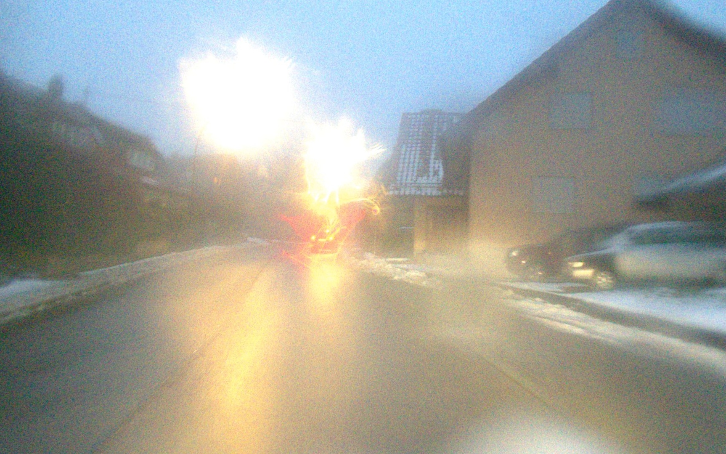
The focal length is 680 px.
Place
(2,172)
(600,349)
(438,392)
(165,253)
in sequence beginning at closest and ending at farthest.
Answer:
1. (438,392)
2. (600,349)
3. (2,172)
4. (165,253)

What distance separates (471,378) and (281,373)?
2.09 meters

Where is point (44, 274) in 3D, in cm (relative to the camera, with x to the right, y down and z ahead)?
(-821, 116, 1756)

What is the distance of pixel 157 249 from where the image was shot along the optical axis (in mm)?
31337

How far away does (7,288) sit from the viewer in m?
15.6

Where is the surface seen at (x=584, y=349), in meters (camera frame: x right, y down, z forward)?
(3.03, 1.60, 9.28)

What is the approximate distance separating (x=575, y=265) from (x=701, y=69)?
9.66m

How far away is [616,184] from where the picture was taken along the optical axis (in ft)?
74.3

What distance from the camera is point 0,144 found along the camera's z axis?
15137mm

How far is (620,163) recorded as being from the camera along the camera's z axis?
873 inches

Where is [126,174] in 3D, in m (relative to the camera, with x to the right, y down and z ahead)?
(-9.68, -2.04, 27.93)

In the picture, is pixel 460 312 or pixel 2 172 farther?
pixel 2 172

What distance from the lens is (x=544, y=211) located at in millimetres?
22953

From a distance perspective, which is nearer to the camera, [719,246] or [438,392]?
[438,392]

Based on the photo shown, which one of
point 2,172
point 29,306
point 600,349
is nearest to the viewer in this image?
point 600,349

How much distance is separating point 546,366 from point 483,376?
968mm

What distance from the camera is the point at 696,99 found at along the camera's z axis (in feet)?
73.9

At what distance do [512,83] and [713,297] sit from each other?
10.4 m

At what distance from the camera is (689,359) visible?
8746mm

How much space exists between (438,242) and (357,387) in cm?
2524

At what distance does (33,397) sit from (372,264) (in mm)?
21177

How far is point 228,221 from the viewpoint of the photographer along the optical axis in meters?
48.6

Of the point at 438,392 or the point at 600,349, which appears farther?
the point at 600,349
